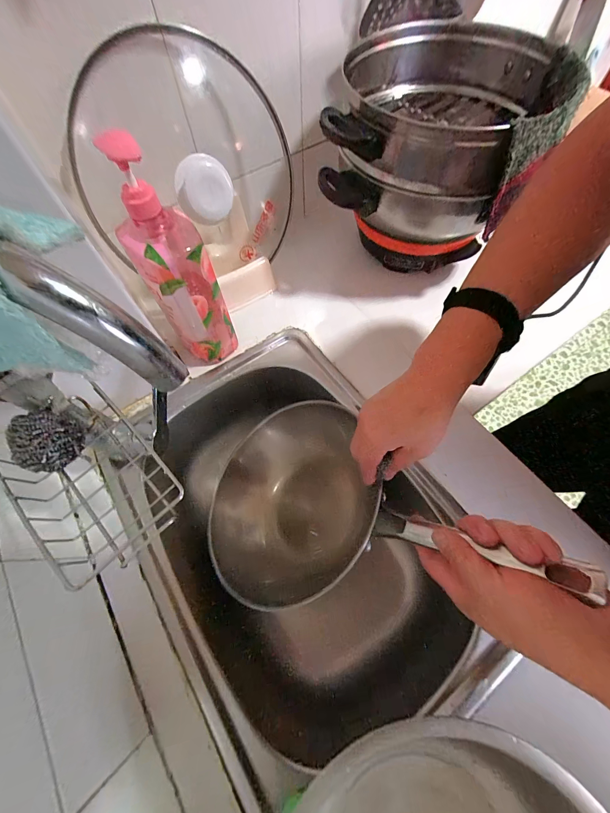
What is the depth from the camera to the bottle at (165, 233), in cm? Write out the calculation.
Edges: (99, 134), (227, 356)
True span across the line of sight ≈ 34.5 cm
Span in pixels = √((227 - 99)² + (356 - 134)²) = 256 px
Focal length ≈ 300 px
Depth = focal length × true span / span in pixels = 300 × 34.5 / 256 = 40.4 cm
